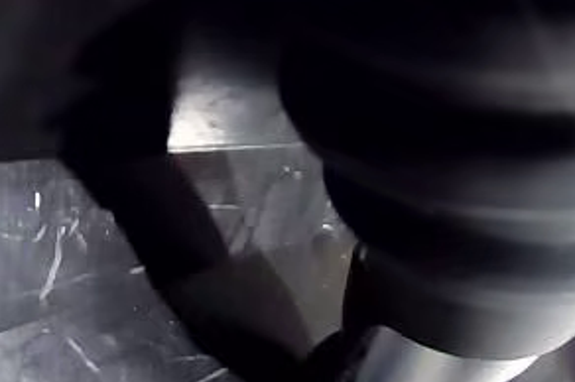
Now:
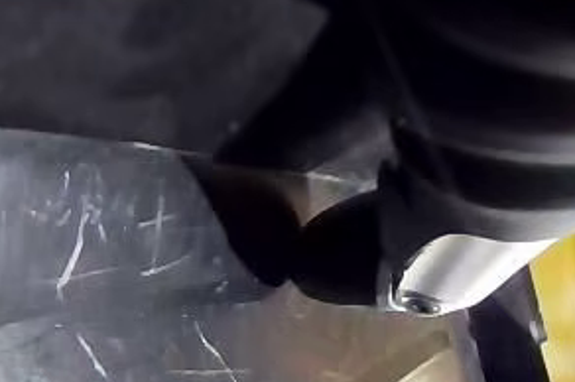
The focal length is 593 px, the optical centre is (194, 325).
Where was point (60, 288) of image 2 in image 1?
moved
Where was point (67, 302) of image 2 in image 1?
moved
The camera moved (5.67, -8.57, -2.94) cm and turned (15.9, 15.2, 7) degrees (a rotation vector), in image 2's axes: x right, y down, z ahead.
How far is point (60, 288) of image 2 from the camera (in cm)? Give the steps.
Same point in image 1: it moved, so can't triangulate
Depth by eye ≈ 8.4 cm
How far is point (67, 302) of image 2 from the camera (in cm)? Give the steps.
Same point in image 1: it moved, so can't triangulate
Depth by eye ≈ 8.5 cm
